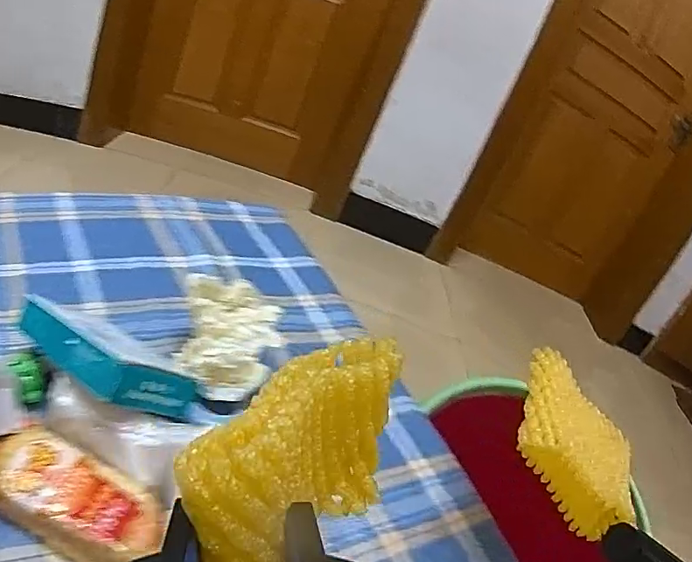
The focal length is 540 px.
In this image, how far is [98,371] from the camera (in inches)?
7.55

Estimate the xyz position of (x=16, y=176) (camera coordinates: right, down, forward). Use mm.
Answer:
(-1009, -375, 1449)

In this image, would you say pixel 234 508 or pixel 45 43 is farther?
pixel 45 43

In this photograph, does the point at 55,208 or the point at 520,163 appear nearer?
the point at 55,208

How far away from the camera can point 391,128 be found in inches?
69.70

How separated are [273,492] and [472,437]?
0.392m

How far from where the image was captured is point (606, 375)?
1.918 metres

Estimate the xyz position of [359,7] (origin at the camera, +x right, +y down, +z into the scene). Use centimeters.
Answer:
(8.3, -97.5, 174.0)

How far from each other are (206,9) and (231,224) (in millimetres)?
1657

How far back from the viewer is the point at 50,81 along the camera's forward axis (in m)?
1.661

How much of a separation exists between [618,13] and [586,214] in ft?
2.864

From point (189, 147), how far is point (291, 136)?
1.313 feet

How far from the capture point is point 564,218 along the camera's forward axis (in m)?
2.166

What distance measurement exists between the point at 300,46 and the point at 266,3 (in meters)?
0.205

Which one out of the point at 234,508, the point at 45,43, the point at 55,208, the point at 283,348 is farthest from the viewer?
the point at 45,43

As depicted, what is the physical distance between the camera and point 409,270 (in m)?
1.860

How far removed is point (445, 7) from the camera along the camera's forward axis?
1.547 m

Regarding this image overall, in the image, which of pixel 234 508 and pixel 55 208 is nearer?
pixel 234 508

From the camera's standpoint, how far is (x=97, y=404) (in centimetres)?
20.5

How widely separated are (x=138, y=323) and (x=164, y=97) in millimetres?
1850

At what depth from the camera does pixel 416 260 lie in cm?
195.5

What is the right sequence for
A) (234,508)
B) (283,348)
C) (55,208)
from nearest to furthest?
1. (234,508)
2. (283,348)
3. (55,208)

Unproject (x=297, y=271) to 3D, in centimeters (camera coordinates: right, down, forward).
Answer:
(-3.7, -0.8, 42.2)
